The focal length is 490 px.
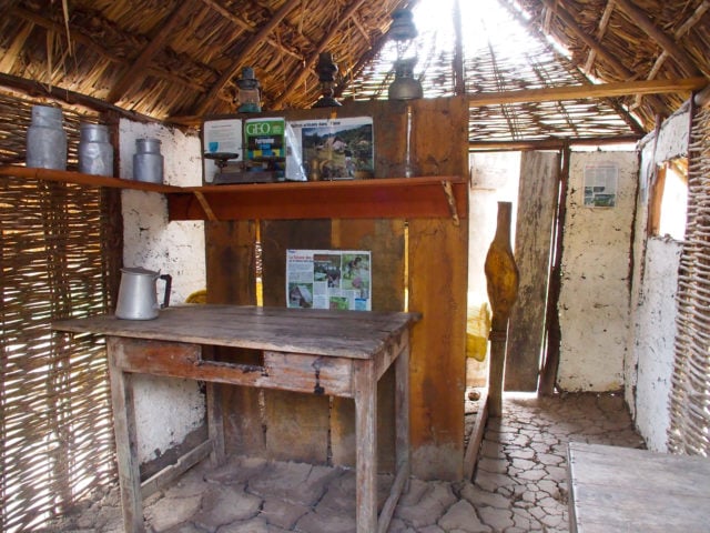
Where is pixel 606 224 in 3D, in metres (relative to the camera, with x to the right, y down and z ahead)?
(2.09, -0.35, 4.04)

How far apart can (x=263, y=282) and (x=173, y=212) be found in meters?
0.72

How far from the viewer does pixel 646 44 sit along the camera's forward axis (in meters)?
2.77

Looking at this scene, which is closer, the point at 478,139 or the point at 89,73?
the point at 89,73

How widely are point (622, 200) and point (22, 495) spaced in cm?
440

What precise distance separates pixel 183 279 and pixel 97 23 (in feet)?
4.96

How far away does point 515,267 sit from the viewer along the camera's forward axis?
3.44 meters

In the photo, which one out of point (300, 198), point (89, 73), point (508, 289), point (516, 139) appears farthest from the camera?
point (516, 139)

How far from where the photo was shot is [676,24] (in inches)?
94.6

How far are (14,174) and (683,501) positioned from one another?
2459 millimetres

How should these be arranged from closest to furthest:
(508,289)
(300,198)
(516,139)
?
(300,198), (508,289), (516,139)

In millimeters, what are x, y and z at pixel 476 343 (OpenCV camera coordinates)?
(916, 581, 3666)

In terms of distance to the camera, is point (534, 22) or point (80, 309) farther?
point (534, 22)

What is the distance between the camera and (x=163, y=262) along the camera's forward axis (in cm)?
298

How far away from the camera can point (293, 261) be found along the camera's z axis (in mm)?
2885

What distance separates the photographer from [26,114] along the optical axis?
216 cm

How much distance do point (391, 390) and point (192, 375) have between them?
116cm

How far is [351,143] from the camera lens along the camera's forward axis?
8.92 feet

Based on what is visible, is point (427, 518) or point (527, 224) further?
point (527, 224)

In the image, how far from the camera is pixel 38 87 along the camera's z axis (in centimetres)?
217

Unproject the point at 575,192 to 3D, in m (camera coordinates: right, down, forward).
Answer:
(1.86, -0.62, 4.11)

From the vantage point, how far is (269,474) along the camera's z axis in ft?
9.51

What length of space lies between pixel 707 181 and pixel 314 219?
79.5 inches
